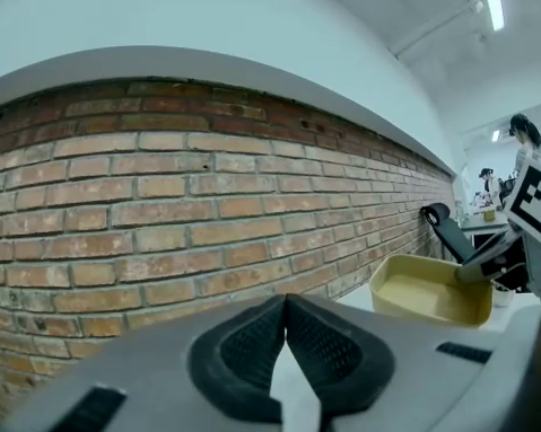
[INFO] distance from the spot at [171, 186] to the container at pixel [429, 291]: 535 mm
[INFO] sensor-to-spot at [189, 165] distance: 383 mm
[INFO] camera-to-spot at [211, 213] distance: 392 mm
[INFO] the container at pixel [429, 291] distance from viewpoint: 188 mm
[INFO] shallower of the spot at [261, 140] and the spot at [171, 186]: the spot at [171, 186]
[INFO] Euclidean distance the spot at [189, 165] to the spot at [420, 213]: 1367 mm
